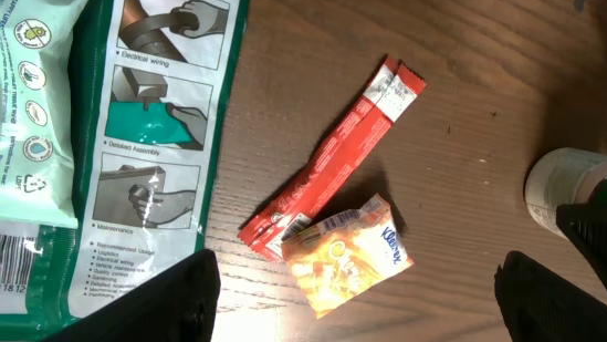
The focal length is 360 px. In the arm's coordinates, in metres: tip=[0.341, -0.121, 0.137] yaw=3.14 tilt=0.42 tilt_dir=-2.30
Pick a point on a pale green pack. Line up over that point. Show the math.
Pale green pack: at (42, 4)
Where the gripper would land: (291, 163)
Offset right in the picture ≈ -0.111 m
Offset up in the picture ≈ 0.084 m
Picture right, in the arm's axes = (cos(yaw), sin(yaw)) = (cos(3.14), sin(3.14)) = (-1.000, 0.002)
Picture up, in the arm's axes = (-sin(yaw), cos(yaw)) = (-0.002, -1.000)
Move = offset right * picture right + offset up * picture up = -0.111 * (-1.000, 0.002) + 0.084 * (-0.002, -1.000) = (0.111, -0.084) m
New position = tip + move = (0.341, -0.121) + (0.111, -0.084) = (0.452, -0.205) m
Length of the move = sqrt(0.111^2 + (-0.084)^2) = 0.139 m
Lined up already (within 0.02 m)? 0.139 >= 0.02, so no
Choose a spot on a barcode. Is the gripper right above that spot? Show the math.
Barcode: at (16, 255)
Where the gripper would land: (291, 163)
Offset right in the picture ≈ -0.148 m
Offset up in the picture ≈ -0.041 m
Picture right, in the arm's axes = (cos(yaw), sin(yaw)) = (cos(3.14), sin(3.14)) = (-1.000, 0.002)
Picture up, in the arm's axes = (-sin(yaw), cos(yaw)) = (-0.002, -1.000)
Move = offset right * picture right + offset up * picture up = -0.148 * (-1.000, 0.002) + (-0.041) * (-0.002, -1.000) = (0.148, 0.041) m
New position = tip + move = (0.341, -0.121) + (0.148, 0.041) = (0.489, -0.080) m
Length of the move = sqrt(0.148^2 + 0.041^2) = 0.154 m
Lined up (within 0.02 m)? 0.154 >= 0.02, so no
